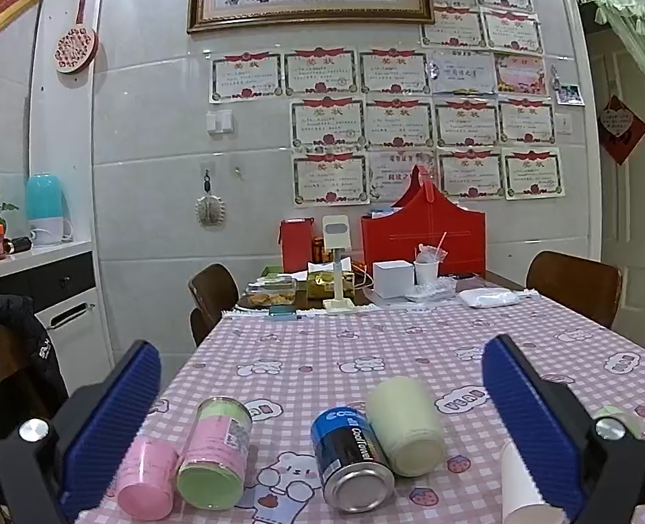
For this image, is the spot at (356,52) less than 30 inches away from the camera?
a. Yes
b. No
b
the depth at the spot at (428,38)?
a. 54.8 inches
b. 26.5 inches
a
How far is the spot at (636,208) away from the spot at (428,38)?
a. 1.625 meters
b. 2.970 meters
a
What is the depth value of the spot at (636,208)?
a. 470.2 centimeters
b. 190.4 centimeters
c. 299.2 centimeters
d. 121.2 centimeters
b
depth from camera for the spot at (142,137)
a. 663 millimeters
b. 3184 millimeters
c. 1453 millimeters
c
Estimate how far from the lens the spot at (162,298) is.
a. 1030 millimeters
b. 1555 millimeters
b
